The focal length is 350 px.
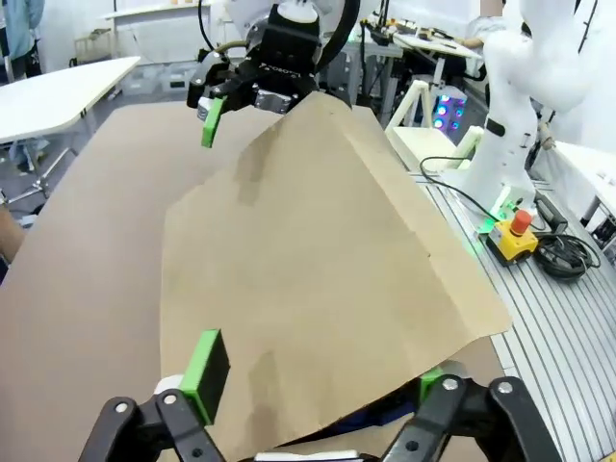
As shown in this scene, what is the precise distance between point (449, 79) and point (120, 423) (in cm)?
263.4

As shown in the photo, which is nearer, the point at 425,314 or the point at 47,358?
the point at 425,314

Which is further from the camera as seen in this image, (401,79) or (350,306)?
(401,79)

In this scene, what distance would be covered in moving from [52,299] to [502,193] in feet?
2.642

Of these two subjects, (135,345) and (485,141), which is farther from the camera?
(485,141)

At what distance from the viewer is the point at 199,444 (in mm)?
81

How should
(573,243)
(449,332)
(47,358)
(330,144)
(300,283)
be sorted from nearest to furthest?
(449,332) → (300,283) → (330,144) → (47,358) → (573,243)

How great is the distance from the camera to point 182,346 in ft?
0.722

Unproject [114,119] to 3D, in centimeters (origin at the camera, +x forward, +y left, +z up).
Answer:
(64.1, 42.0, 25.1)

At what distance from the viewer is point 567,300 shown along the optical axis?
0.559m

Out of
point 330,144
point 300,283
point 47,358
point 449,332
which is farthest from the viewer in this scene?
point 47,358

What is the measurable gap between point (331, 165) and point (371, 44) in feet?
6.842

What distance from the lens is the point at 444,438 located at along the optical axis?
0.279ft

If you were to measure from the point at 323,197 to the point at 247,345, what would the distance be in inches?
3.60

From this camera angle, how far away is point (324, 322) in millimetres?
156

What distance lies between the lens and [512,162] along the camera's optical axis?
625 millimetres

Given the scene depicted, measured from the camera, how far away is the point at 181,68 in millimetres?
3047

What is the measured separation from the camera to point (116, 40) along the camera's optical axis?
2982 millimetres

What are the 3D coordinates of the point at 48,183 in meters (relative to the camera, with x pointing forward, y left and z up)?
(1.682, 1.577, 0.321)

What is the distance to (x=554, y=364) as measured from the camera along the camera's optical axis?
1.504 feet

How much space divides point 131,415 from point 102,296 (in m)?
0.299

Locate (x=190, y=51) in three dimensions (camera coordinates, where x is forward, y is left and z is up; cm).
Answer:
(319.7, 126.4, 195.9)

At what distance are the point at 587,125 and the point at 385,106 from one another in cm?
151.2
